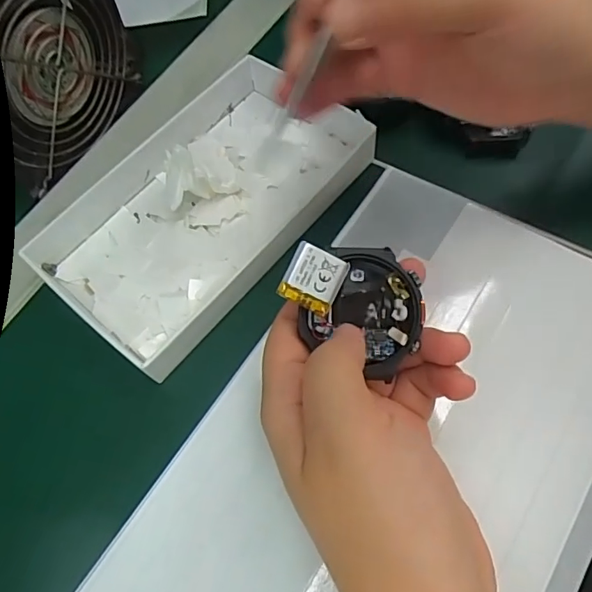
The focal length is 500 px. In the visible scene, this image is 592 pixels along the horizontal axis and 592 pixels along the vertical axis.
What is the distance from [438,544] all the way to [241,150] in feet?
0.777

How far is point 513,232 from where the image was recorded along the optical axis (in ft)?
0.872

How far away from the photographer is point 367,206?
281 millimetres

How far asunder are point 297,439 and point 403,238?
144 mm

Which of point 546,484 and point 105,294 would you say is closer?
point 546,484

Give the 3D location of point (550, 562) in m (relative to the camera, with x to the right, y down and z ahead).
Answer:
(0.102, 0.107, 0.200)

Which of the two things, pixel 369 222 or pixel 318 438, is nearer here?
pixel 318 438

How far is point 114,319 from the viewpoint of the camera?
0.258 metres

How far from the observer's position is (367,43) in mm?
177

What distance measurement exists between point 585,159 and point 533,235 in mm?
65

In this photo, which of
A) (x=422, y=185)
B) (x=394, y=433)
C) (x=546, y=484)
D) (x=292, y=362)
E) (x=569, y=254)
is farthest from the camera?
(x=422, y=185)

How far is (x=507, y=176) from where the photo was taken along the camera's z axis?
298 mm

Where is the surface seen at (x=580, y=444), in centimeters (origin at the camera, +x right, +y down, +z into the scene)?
(12.5, 6.5, 21.9)

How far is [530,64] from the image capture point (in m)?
0.179

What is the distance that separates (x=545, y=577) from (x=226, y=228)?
0.216m

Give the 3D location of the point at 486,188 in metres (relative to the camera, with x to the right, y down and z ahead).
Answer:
(0.116, -0.065, 0.304)

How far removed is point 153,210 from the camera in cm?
28.8

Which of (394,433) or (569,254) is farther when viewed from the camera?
(569,254)

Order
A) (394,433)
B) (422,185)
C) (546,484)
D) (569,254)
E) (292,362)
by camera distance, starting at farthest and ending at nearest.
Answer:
(422,185), (569,254), (546,484), (292,362), (394,433)

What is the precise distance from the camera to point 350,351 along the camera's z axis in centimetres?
17.4

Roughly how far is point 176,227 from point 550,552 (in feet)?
0.764

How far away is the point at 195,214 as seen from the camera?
0.922ft

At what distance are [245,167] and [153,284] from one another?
0.090 meters
